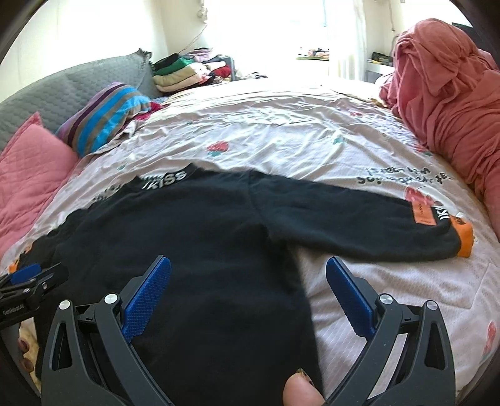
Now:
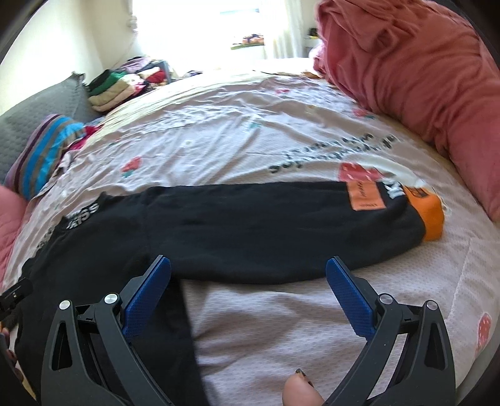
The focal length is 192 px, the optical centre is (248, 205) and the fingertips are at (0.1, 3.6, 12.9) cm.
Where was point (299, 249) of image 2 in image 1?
[383, 240]
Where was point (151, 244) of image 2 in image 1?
[263, 216]
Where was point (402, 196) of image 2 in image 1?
[447, 219]
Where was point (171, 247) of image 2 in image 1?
[284, 221]
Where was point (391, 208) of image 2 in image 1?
[440, 226]
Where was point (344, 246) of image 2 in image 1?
[409, 243]
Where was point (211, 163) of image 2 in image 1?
[305, 163]
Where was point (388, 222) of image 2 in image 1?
[437, 235]
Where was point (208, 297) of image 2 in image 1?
[322, 265]
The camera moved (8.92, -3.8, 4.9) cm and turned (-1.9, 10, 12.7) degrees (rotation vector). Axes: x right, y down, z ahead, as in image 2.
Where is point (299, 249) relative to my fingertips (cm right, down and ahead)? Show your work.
In image 1: (383, 240)
Lens distortion: too large to triangulate
Estimated depth ≈ 16.8 cm
Right of the camera ≈ 4.7 cm
Down from the camera ≈ 4.0 cm
Offset = (right, down, depth) - fingertips = (4.7, 4.0, 16.8) - (0.1, 3.6, 12.9) = (4.6, 0.4, 3.9) cm
Between the fingers? no
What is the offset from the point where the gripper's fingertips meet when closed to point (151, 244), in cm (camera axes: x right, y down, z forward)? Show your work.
In image 1: (263, 216)
Lens distortion: too large to triangulate
Estimated depth ≈ 19.5 cm
Right of the camera ≈ -11.1 cm
Down from the camera ≈ 4.5 cm
Offset = (right, down, depth) - fingertips = (-11.1, 4.5, 19.5) - (0.1, 3.6, 12.9) = (-11.2, 0.9, 6.6) cm
Between the fingers? no
